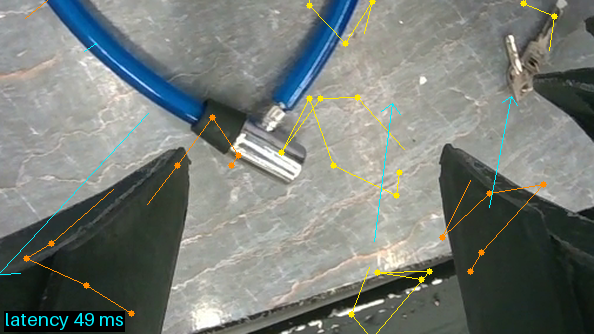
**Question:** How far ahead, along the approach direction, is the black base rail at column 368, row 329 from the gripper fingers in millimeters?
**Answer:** approx. 15 mm

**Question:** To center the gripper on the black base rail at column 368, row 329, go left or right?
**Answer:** right

